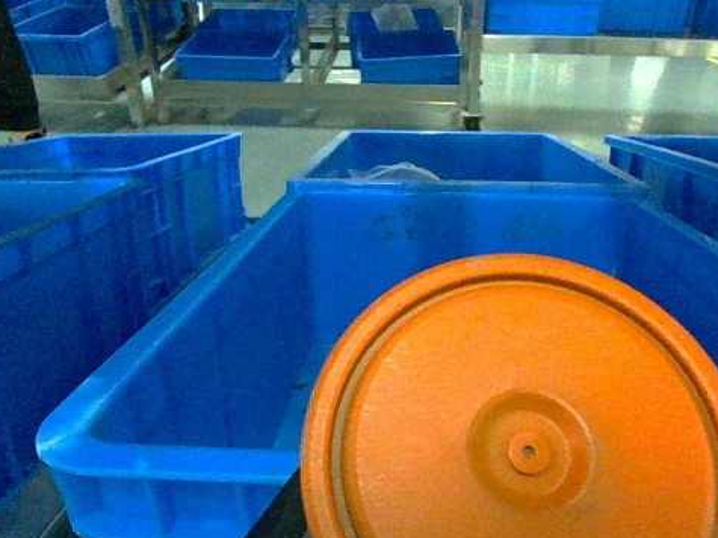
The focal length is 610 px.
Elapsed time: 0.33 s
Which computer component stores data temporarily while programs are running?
Random-access memory (RAM).

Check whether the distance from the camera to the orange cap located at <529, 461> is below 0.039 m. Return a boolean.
false

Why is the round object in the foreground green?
The round object in the foreground is orange, not green.

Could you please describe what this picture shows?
The picture shows several open plastic containers in an industrial-looking space, with a large round object close to the camera and metal structures in the background.

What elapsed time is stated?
The stated elapsed time is 0.33 s.

